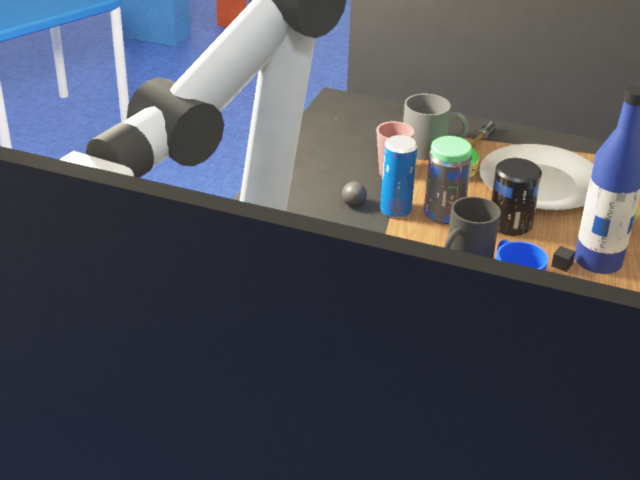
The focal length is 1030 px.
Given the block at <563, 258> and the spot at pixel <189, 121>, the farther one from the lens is the block at <563, 258>.
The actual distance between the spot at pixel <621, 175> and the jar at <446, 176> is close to 0.28m.
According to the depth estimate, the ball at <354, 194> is 1.73m from the camera.
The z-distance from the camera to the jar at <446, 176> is 1.66m.
